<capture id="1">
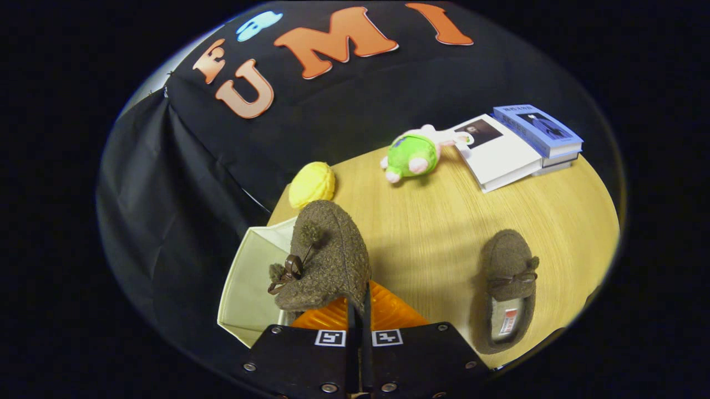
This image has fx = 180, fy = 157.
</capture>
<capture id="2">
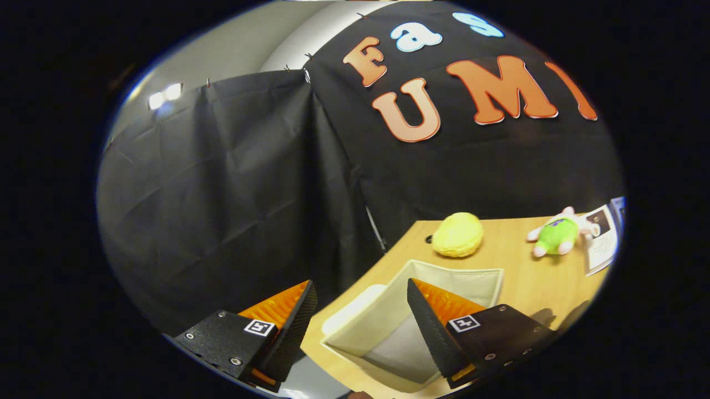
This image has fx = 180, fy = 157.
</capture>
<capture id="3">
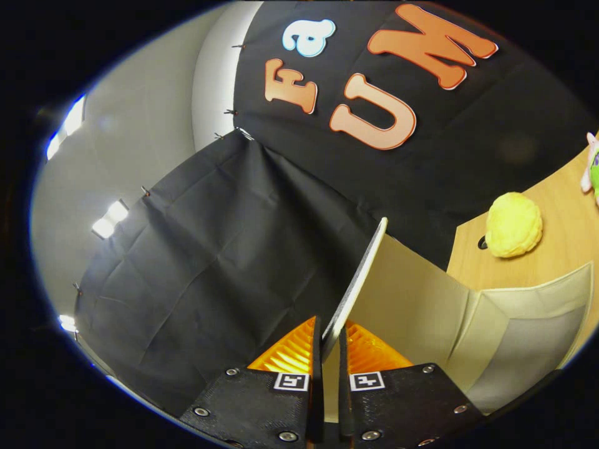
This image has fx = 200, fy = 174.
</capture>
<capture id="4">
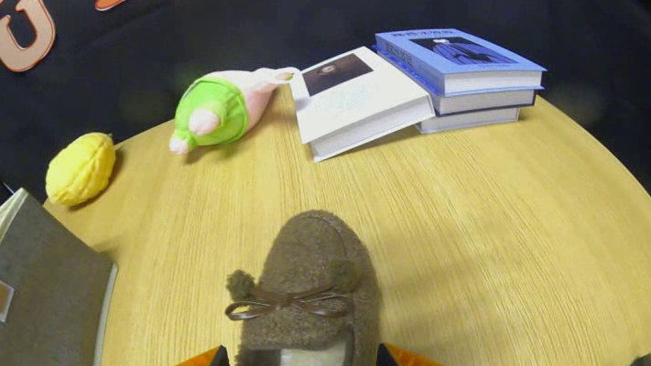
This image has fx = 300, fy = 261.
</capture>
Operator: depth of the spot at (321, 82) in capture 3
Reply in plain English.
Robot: Somewhere near 60.8 cm.
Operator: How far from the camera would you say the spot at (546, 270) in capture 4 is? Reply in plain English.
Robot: 19.3 cm or so.
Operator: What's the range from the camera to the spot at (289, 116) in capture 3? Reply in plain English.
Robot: Close to 87.3 cm.
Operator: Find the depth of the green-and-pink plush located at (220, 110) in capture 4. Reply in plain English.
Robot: 37.1 cm.
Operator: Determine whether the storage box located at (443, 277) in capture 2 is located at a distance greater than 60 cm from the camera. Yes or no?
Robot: No
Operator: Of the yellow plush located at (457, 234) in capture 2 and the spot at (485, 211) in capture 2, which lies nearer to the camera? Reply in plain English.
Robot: Pretty sure it's the yellow plush located at (457, 234) in capture 2.
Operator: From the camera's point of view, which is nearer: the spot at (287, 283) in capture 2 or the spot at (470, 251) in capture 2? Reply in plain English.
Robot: The spot at (470, 251) in capture 2 is the nearer one.
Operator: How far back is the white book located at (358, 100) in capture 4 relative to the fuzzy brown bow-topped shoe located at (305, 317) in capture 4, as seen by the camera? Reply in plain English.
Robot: Something like 21.8 cm.
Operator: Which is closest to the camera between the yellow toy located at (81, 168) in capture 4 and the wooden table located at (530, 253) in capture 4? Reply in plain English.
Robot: The wooden table is closer.
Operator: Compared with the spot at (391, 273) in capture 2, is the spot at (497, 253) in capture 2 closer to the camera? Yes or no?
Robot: Yes
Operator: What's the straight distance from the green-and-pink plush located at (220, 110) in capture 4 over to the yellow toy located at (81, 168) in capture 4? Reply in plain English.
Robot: Straight line: 31.1 cm.
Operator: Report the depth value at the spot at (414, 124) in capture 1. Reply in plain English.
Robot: 58.5 cm, roughly.
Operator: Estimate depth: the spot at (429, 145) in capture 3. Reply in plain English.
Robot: Looks like 54.3 cm.
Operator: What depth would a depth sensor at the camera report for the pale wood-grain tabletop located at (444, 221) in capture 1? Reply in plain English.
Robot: I'd estimate 32.5 cm.
